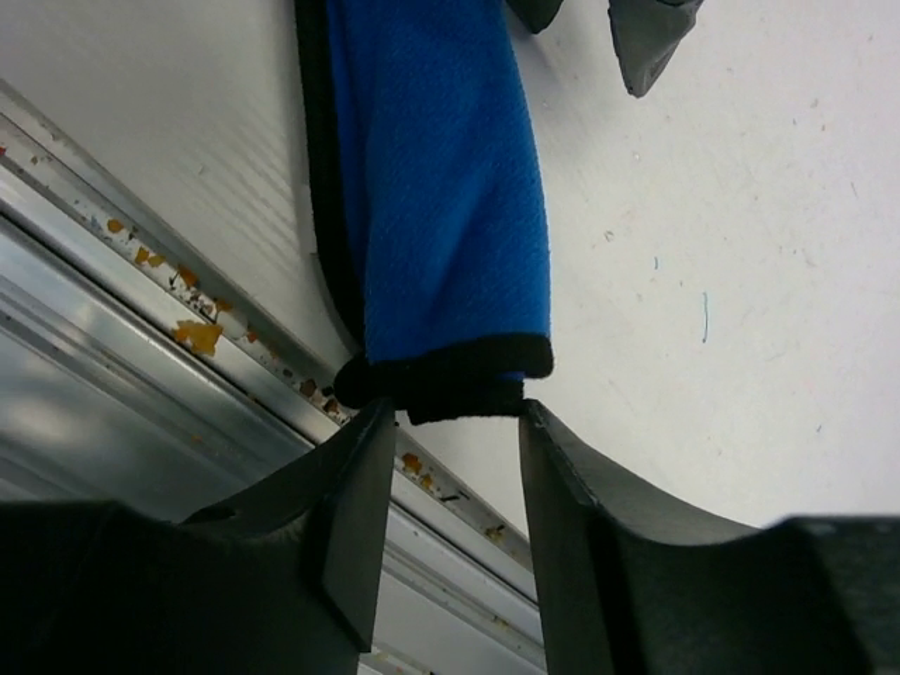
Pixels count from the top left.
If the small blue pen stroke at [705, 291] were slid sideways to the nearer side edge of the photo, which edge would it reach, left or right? Right
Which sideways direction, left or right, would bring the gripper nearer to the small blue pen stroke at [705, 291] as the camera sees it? Right
